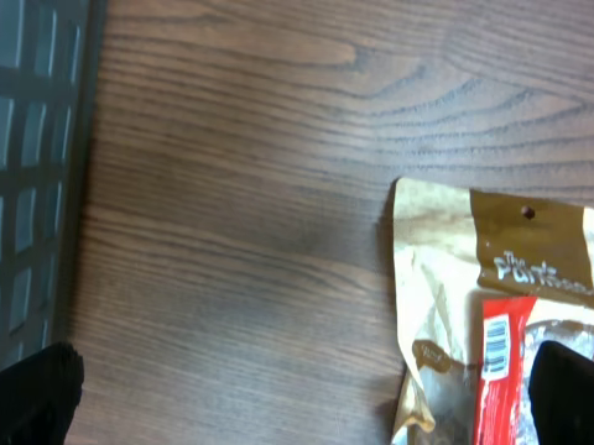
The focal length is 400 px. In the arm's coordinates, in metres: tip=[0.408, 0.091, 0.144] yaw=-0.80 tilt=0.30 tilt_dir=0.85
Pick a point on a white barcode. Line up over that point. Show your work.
White barcode: pixel (495, 325)
Spot straight below the gripper: (301, 239)
Offset right in the image ~ 0.100 m
Offset up in the image ~ -0.034 m
Image right, in the arm's axes = (cos(yaw), sin(yaw)) = (cos(-0.80), sin(-0.80)) = (0.697, -0.717)
Image up, in the arm's axes = (-sin(yaw), cos(yaw)) = (0.717, 0.697)
Move = offset right * image right + offset up * image up = 0.100 * (0.697, -0.717) + (-0.034) * (0.717, 0.697) = (0.045, -0.095) m
Goal = tip + move = (0.408, 0.091) + (0.045, -0.095) = (0.453, -0.004) m
Distance to move = sqrt(0.045**2 + (-0.095)**2) = 0.105 m
Lined up before the move (within 0.02 m)? 0.105 >= 0.02, so no
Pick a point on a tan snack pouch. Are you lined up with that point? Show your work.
Tan snack pouch: pixel (486, 245)
Spot straight below the gripper: (301, 239)
Offset right in the image ~ 0.102 m
Offset up in the image ~ 0.003 m
Image right, in the arm's axes = (cos(yaw), sin(yaw)) = (cos(-0.80), sin(-0.80)) = (0.697, -0.717)
Image up, in the arm's axes = (-sin(yaw), cos(yaw)) = (0.717, 0.697)
Move = offset right * image right + offset up * image up = 0.102 * (0.697, -0.717) + 0.003 * (0.717, 0.697) = (0.073, -0.071) m
Goal = tip + move = (0.408, 0.091) + (0.073, -0.071) = (0.481, 0.020) m
Distance to move = sqrt(0.073**2 + (-0.071)**2) = 0.102 m
Lined up (within 0.02 m)? 0.102 >= 0.02, so no
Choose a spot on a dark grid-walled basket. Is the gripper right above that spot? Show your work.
Dark grid-walled basket: pixel (0, 55)
Spot straight below the gripper: (301, 239)
Offset right in the image ~ -0.102 m
Offset up in the image ~ 0.084 m
Image right, in the arm's axes = (cos(yaw), sin(yaw)) = (cos(-0.80), sin(-0.80)) = (0.697, -0.717)
Image up, in the arm's axes = (-sin(yaw), cos(yaw)) = (0.717, 0.697)
Move = offset right * image right + offset up * image up = -0.102 * (0.697, -0.717) + 0.084 * (0.717, 0.697) = (-0.011, 0.132) m
Goal = tip + move = (0.408, 0.091) + (-0.011, 0.132) = (0.397, 0.223) m
Distance to move = sqrt((-0.011)**2 + 0.132**2) = 0.132 m
Lined up (within 0.02 m)? 0.132 >= 0.02, so no
